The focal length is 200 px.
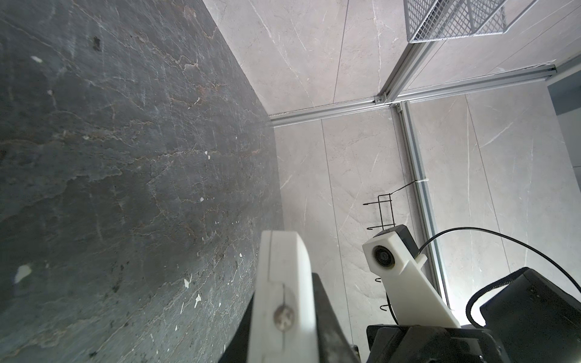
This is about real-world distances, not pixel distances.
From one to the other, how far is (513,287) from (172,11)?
41.7cm

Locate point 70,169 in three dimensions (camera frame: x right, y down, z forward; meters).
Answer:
(-0.114, -0.001, 0.105)

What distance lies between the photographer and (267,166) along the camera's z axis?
0.554 meters

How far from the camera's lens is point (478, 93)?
28.24 inches

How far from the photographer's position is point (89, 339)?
0.342ft

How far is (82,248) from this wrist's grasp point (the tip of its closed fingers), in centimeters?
11.0

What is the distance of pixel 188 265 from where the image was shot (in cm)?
18.6

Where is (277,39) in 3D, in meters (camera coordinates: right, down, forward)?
(-0.025, -0.256, 0.417)

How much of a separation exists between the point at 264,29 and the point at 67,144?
1.253 ft

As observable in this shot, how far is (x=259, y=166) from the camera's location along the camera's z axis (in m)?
0.474

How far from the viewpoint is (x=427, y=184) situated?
0.678m

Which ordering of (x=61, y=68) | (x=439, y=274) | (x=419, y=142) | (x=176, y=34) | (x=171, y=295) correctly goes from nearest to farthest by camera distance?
(x=61, y=68)
(x=171, y=295)
(x=176, y=34)
(x=439, y=274)
(x=419, y=142)

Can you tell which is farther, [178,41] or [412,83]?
[412,83]

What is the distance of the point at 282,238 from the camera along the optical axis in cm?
6.9

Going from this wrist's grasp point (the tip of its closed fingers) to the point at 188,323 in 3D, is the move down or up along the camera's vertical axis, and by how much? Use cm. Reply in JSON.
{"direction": "down", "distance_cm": 7.1}

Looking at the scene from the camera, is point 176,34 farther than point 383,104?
No

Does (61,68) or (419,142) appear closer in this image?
(61,68)

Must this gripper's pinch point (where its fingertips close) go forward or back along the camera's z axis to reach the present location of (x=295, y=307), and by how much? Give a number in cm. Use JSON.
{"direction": "back", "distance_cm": 3.8}

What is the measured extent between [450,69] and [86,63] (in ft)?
2.694

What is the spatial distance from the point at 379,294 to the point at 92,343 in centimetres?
76.1

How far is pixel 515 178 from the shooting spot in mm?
669

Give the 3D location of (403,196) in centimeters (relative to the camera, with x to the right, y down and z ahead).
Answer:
(39.6, 8.0, 70.5)

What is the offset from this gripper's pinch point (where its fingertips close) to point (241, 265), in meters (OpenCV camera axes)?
(-0.071, 0.079, 0.207)

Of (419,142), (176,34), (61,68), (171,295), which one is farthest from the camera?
(419,142)

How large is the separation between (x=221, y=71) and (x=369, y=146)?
585mm

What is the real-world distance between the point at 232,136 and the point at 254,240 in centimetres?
18.1

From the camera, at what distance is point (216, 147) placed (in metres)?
0.273
